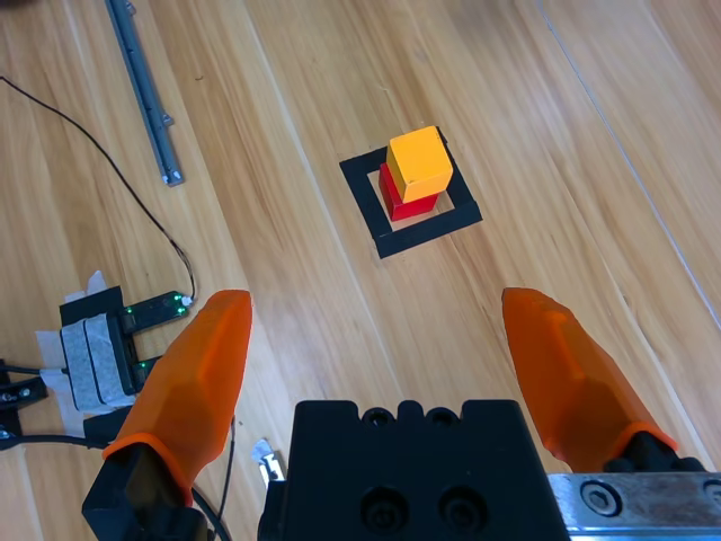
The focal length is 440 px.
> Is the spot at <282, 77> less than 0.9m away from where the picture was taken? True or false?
true
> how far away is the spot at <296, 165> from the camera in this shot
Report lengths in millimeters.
419mm
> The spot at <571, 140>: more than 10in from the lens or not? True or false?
true
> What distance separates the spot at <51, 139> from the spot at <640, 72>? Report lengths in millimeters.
587mm
